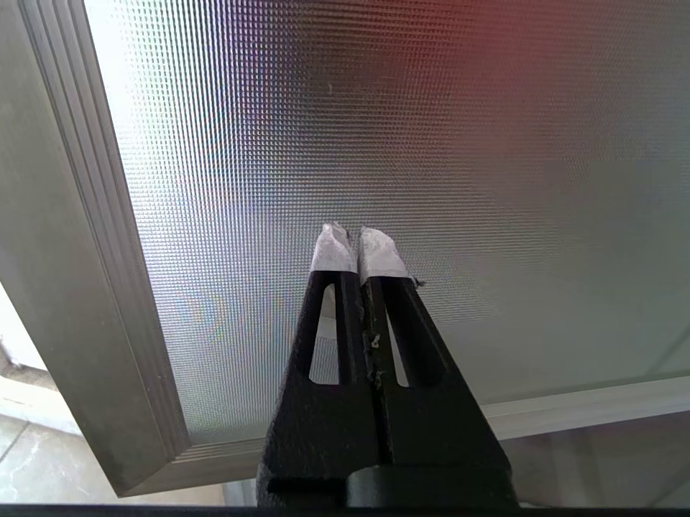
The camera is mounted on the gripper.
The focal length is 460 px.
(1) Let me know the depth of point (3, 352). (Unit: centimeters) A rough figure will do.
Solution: 100 cm
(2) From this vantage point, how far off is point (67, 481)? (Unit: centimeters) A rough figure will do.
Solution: 103 cm
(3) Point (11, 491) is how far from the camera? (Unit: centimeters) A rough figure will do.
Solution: 100 cm
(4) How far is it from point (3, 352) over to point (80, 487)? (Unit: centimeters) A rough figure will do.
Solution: 36 cm
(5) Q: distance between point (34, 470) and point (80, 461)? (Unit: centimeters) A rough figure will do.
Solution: 10 cm
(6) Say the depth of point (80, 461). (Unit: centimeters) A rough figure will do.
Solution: 107 cm
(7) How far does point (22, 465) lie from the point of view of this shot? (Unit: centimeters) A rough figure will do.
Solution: 105 cm
